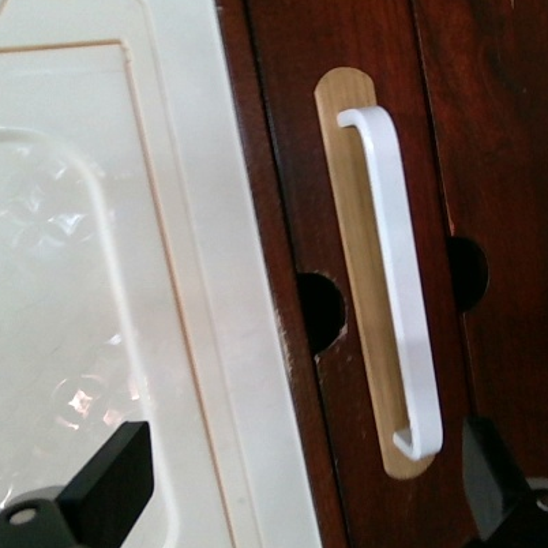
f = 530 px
<question>From the fingertips, how far forward (along the gripper axis) is the handle near <402, 295>?
[A] 23 centimetres
[B] 42 centimetres
[C] 13 centimetres
[D] 7 centimetres</question>
<answer>D</answer>
<question>Lateral offset direction of the handle near <402, 295> relative to the TCP: left or right?
[A] left
[B] right</question>
<answer>B</answer>
